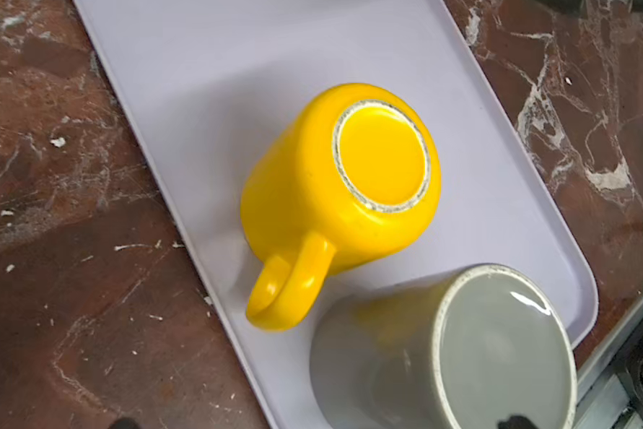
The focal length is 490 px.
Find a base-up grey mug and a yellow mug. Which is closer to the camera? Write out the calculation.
Base-up grey mug: at (436, 354), depth ≈ 18.5 cm
Yellow mug: at (340, 195), depth ≈ 20.9 cm
Depths: 18.5 < 20.9
Closer to the camera: base-up grey mug
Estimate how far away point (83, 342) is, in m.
0.239
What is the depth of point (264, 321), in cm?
22.4
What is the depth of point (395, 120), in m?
0.232
